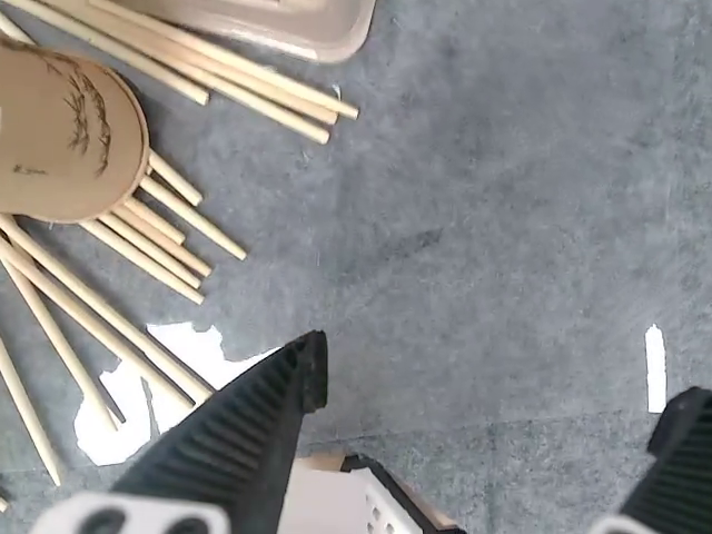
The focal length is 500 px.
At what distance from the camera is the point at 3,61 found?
0.475 ft

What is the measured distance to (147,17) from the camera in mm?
224

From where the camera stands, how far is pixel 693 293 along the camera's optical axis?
0.252m

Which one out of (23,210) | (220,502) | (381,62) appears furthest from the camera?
(381,62)

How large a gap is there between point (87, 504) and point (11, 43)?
0.496 feet

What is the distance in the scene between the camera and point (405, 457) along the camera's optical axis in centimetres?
26.1

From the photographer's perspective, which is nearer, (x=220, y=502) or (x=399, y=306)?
(x=220, y=502)

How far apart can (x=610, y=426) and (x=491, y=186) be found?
14.1 centimetres

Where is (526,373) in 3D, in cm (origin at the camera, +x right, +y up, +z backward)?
(8.1, -5.4, -25.6)

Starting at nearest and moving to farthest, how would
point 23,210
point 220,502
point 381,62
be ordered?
1. point 220,502
2. point 23,210
3. point 381,62

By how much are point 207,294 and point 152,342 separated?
0.036 m

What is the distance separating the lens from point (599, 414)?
261 mm

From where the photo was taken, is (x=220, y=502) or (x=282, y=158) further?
(x=282, y=158)

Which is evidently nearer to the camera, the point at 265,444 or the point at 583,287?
the point at 265,444

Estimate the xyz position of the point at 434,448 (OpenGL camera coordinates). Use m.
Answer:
(0.035, -0.094, -0.261)

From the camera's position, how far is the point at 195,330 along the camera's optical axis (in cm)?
24.8

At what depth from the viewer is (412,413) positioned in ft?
0.845

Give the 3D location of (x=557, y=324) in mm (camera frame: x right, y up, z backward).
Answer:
(96, -28, -253)

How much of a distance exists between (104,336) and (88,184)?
83 mm

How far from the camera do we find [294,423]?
0.108 metres

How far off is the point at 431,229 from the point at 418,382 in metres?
0.078

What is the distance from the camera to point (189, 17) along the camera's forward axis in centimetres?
22.5

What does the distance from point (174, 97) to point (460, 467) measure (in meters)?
0.231
